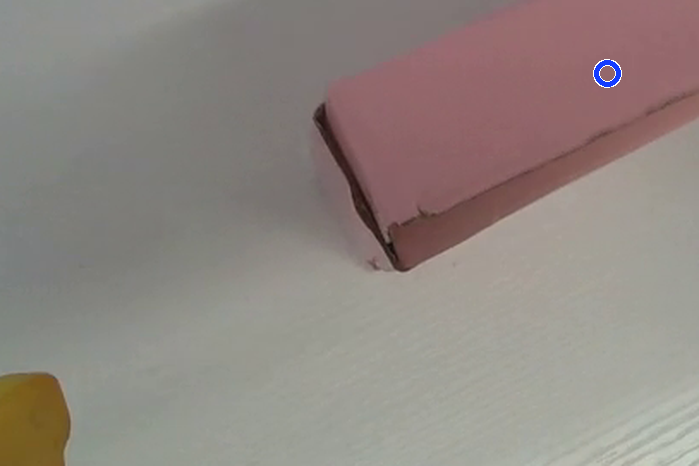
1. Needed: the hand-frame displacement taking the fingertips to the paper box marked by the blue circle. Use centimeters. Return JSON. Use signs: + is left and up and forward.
{"left_cm": -4.9, "up_cm": 2.2, "forward_cm": 7.7}
